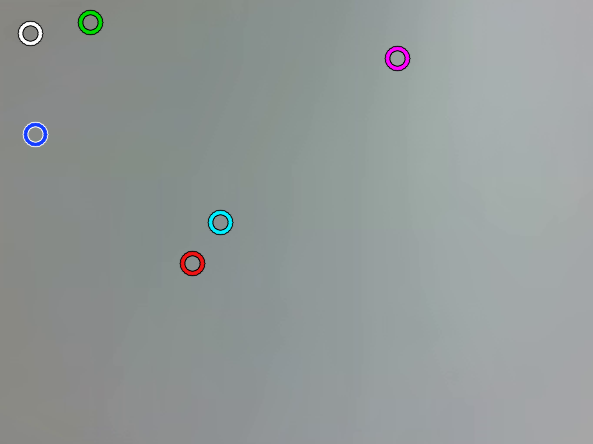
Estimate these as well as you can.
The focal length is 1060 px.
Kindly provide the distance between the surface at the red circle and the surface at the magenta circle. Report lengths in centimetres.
13.6
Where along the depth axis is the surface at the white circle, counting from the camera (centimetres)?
44.6
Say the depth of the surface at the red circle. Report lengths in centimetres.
38.9
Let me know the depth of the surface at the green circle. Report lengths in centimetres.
45.3
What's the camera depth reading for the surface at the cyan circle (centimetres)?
40.0
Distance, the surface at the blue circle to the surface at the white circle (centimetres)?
5.5
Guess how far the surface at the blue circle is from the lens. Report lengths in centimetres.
41.7
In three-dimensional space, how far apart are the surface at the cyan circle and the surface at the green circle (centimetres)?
11.8
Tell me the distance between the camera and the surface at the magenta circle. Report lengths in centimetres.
45.6
